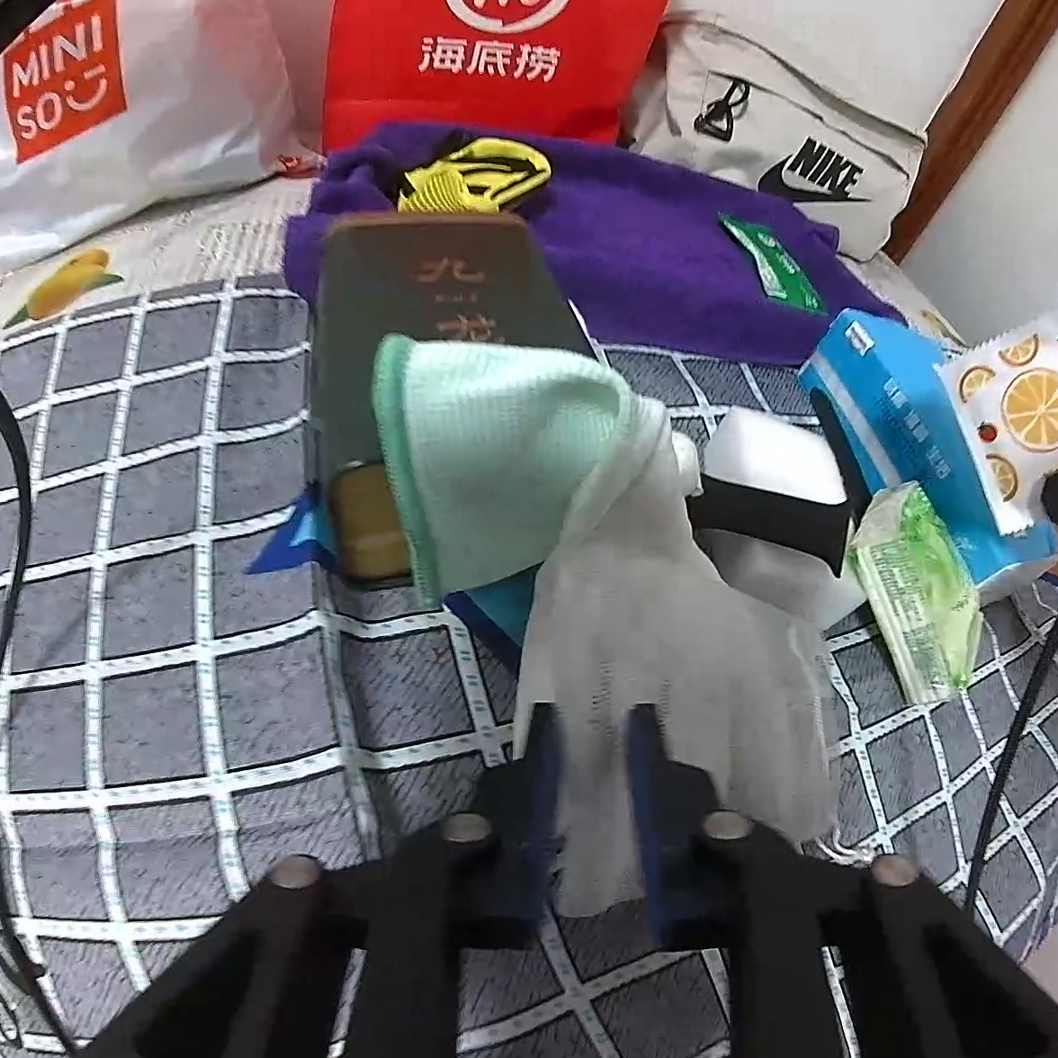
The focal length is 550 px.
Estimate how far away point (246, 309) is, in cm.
18.1
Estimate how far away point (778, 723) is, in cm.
14.4
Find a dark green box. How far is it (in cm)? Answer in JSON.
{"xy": [430, 316], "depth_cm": 13.4}
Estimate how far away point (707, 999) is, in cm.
12.6
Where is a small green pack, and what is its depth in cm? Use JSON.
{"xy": [925, 595], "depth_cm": 16.4}
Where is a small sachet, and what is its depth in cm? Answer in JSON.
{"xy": [1042, 406], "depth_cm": 12.7}
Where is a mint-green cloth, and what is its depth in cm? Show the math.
Position in the image: (484, 460)
Opposite edges: (388, 476), (650, 404)
Apparent span = √((650 - 388)² + (476 - 404)²) = 272 px
True span ≈ 5.9 cm
Depth = focal length × true span / apparent span = 550 × 5.9 / 272 = 11.9 cm
